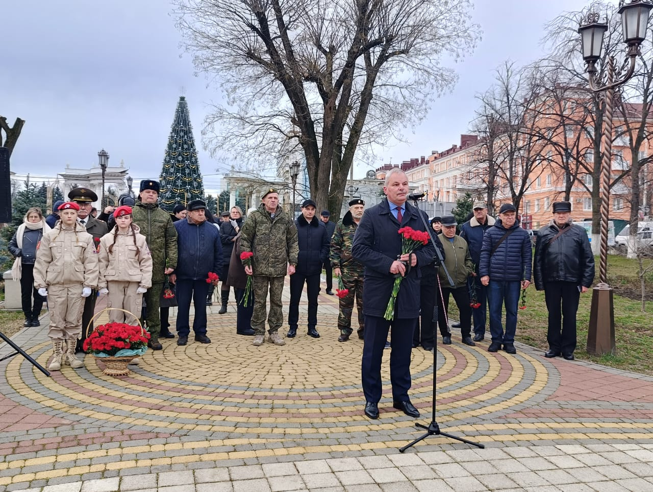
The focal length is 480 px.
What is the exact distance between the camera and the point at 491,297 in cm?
732

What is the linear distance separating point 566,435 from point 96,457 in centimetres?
379

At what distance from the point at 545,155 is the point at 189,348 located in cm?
2605

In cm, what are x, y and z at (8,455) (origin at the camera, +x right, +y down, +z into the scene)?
(-234, 154, 353)

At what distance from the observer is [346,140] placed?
1986 centimetres

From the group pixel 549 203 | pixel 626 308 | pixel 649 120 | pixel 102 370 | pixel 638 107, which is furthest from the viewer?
pixel 549 203

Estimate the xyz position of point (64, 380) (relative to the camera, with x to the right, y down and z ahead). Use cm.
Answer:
(-293, 151, 538)

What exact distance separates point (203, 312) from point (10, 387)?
277 cm

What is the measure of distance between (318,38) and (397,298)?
15.0 m

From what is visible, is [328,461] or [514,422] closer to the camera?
[328,461]

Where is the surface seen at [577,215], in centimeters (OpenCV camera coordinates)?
(2766, -337, 5284)

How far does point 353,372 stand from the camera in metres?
5.91

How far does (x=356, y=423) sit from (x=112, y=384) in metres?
2.80

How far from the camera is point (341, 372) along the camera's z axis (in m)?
5.88

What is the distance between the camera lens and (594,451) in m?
3.82

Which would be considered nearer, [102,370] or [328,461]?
[328,461]

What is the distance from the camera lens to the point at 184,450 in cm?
362

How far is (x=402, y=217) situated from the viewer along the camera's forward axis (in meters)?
4.59

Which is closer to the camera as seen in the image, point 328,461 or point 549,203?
point 328,461

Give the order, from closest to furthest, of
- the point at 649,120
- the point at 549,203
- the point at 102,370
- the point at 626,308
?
the point at 102,370
the point at 626,308
the point at 649,120
the point at 549,203

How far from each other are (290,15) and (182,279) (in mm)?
12837

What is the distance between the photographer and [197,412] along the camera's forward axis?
444 cm

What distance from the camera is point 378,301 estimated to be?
446cm
